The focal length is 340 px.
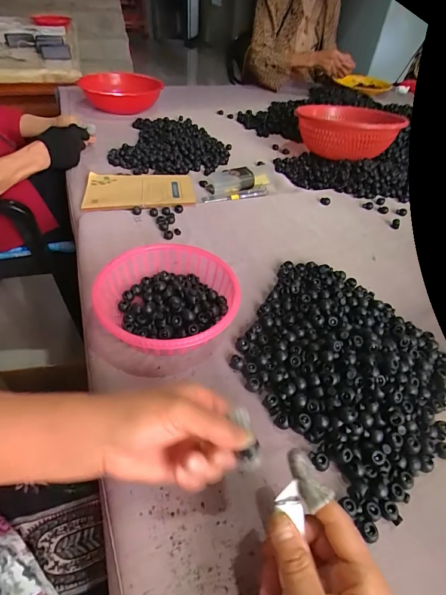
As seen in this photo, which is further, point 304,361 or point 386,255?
point 386,255

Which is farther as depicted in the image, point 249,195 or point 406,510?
point 249,195

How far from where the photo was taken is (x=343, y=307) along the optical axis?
449 mm

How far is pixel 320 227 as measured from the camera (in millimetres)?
627

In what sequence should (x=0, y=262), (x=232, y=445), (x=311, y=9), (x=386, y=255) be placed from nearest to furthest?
(x=232, y=445) < (x=386, y=255) < (x=0, y=262) < (x=311, y=9)

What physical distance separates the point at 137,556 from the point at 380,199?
740 millimetres

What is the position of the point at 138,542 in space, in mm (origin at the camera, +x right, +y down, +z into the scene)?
(-67, 195, 271)

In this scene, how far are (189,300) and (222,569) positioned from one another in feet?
0.880

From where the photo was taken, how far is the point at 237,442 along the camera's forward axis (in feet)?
0.788

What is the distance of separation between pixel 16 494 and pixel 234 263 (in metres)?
0.394

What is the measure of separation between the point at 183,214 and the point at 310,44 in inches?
52.76

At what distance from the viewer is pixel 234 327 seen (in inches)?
17.31

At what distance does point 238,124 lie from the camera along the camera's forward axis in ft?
3.543

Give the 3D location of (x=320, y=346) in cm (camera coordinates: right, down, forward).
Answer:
(11.3, 5.7, 39.2)

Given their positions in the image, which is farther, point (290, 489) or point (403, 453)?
point (403, 453)

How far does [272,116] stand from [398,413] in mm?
1026

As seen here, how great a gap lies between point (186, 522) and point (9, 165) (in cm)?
70.5

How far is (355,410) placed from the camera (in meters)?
0.335

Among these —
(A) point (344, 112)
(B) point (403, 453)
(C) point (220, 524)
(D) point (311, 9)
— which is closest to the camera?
(C) point (220, 524)

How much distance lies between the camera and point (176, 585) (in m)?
0.255

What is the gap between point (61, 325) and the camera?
5.059 feet

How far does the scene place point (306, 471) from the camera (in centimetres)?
25.2

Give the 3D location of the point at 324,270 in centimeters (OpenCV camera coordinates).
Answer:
(15.5, -4.1, 51.8)
